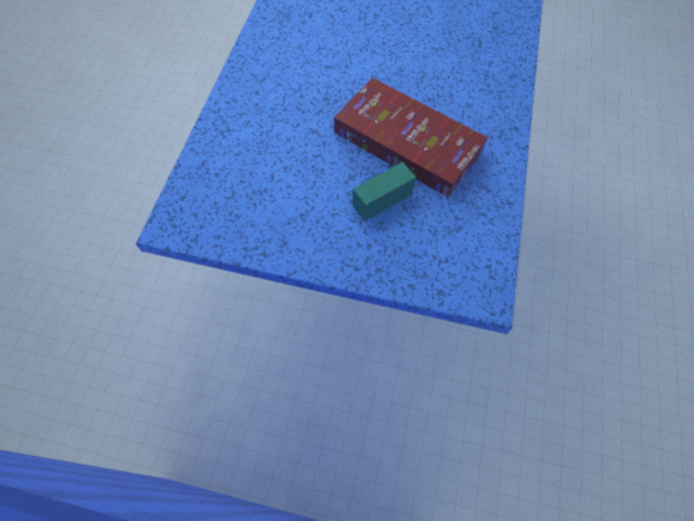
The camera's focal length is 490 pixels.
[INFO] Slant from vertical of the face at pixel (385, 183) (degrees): 90 degrees
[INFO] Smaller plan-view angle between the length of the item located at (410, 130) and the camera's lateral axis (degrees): 36 degrees
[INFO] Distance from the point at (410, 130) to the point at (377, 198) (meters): 0.160 meters
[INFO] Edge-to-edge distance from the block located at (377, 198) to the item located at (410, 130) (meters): 0.018 meters
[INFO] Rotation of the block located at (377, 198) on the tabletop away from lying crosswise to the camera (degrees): 33 degrees
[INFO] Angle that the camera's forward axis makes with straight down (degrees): 27 degrees
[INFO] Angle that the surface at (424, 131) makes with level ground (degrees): 0 degrees
